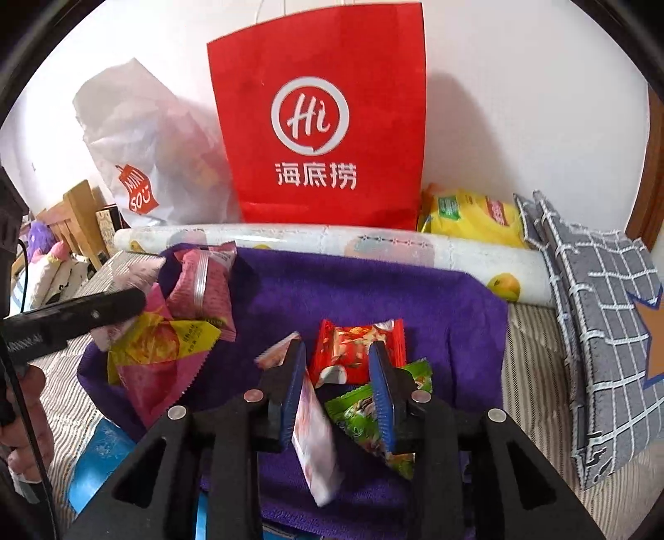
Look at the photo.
Relative to the camera, is the green packet at [365, 420] nearer than the red paper bag at [315, 124]? Write 1 for yes and 0 for no.
Answer:
1
In the actual world, the yellow-and-pink packet at [157, 353] is how far from the green packet at [365, 420]? Answer in inches.
Answer:
5.9
Measure the straight-line distance from the red packet at [356, 344] to the printed roll at [373, 245]. Answer in inches.
Answer:
3.9
Please report the distance between the lens and the white plastic bag at [145, 158]. Answer in inches.
Answer:
9.2
How far is it from the pink bear-print packet at [315, 448] over to the surface at [212, 148]? Answer in inches.
Answer:
14.7
